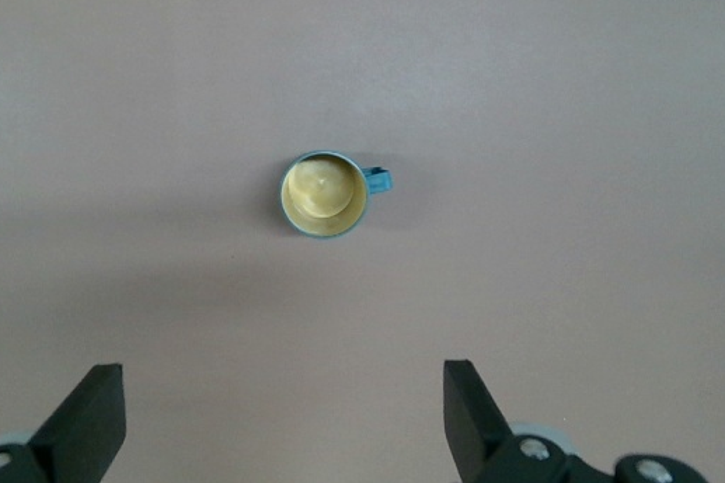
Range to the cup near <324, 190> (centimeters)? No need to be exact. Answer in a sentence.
The camera sees the cup near <324, 190> at a depth of 59 centimeters.

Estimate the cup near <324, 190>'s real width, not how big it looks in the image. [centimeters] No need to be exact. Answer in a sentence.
In reality, the cup near <324, 190> is 9 centimeters wide.

